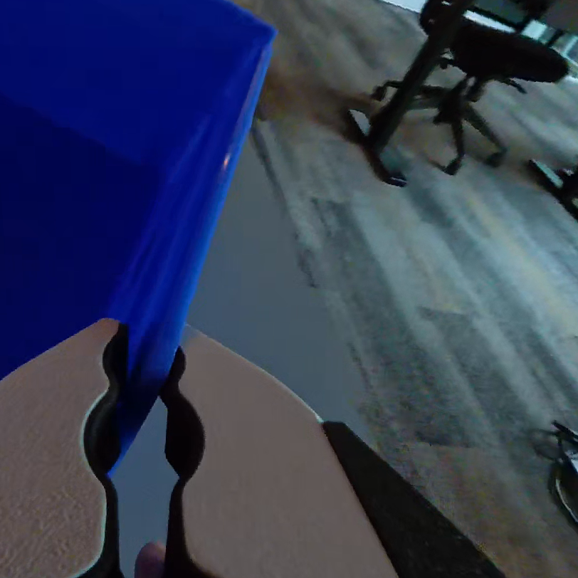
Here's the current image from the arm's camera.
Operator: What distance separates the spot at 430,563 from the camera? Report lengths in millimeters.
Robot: approximately 74 mm
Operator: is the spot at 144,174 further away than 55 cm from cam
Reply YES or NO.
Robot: NO
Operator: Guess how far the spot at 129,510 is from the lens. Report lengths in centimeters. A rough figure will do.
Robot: approximately 22 cm
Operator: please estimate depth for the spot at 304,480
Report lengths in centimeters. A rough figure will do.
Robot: approximately 8 cm
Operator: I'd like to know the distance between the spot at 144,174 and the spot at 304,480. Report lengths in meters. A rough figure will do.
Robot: approximately 0.30 m
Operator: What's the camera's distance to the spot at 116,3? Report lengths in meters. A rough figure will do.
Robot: approximately 0.31 m
